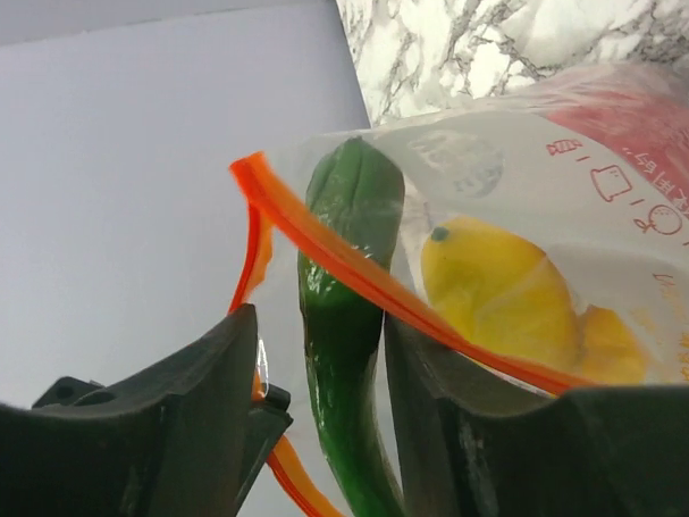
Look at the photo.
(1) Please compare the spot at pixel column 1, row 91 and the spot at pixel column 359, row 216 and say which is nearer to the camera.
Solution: The spot at pixel column 359, row 216
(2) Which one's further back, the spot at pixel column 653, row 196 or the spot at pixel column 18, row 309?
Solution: The spot at pixel column 18, row 309
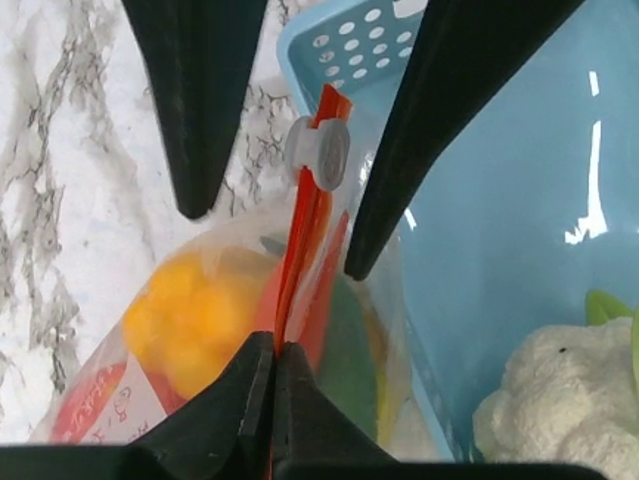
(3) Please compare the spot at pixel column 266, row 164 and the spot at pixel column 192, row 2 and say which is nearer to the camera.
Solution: The spot at pixel column 192, row 2
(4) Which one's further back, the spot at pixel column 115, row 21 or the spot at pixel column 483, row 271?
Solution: The spot at pixel column 115, row 21
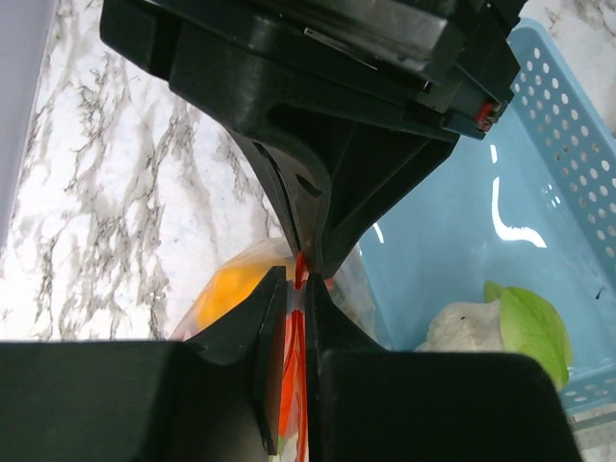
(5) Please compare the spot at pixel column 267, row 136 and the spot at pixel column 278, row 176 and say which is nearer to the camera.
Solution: The spot at pixel column 267, row 136
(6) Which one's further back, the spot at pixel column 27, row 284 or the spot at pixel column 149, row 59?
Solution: The spot at pixel column 27, row 284
